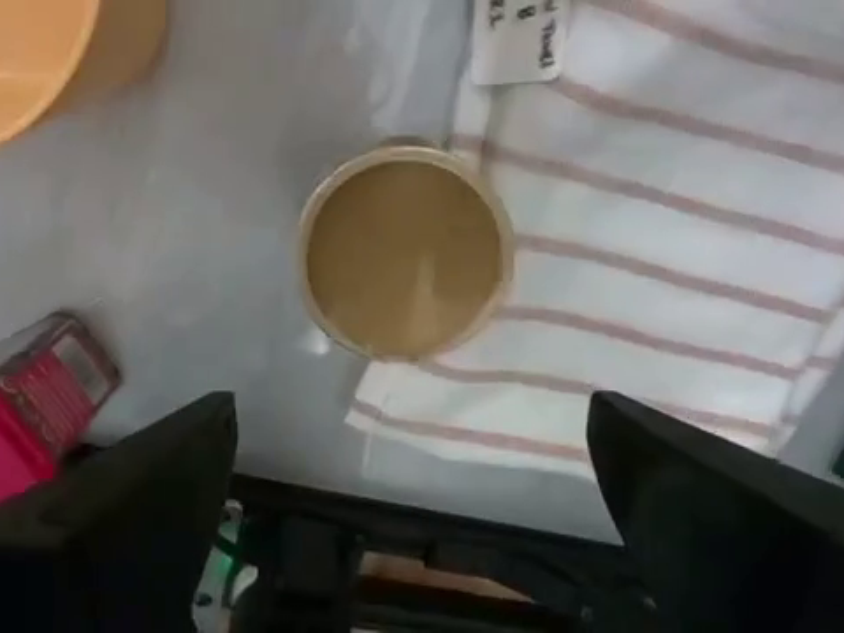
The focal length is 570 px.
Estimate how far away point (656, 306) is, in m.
0.26
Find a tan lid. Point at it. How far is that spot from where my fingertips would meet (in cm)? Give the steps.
Where the fingertips would meet: at (418, 421), depth ≈ 11.0 cm
Tan lid: at (407, 227), depth ≈ 15.2 cm
Ahead = object depth - fingertip depth = 15.2 - 11.0 = 4.2 cm
Right of the fingertips ≈ 0.1 cm
Down from the fingertips ≈ -4.4 cm
Total distance = √(ahead² + right² + down²) = √(4.2² + 0.1² + (-4.4)²) = 6.1 cm
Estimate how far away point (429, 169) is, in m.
0.15
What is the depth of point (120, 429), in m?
0.28
